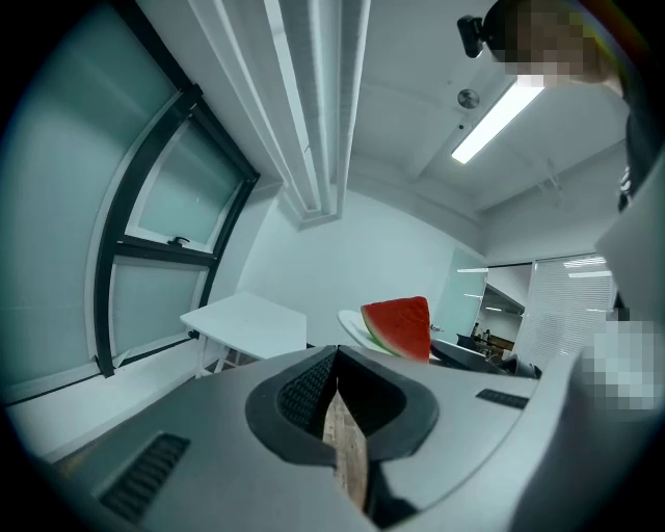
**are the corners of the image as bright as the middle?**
no, the corners fade to black because of the round fisheye lens.

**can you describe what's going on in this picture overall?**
it's a wide fisheye view of a pale indoor room, with grey and black gripper hardware filling the bottom of the frame. there's a dark-framed window on the left, a table in the middle and something that looks like a slice of watermelon beyond the gripper. a person with a blurred-out face is partly visible at the top right.

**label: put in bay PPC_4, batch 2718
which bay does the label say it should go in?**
it should go in bay PPC_4.

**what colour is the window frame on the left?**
it's a very dark grey, almost black.

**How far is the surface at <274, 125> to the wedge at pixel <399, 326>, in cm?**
Straight line: 132.1 cm.

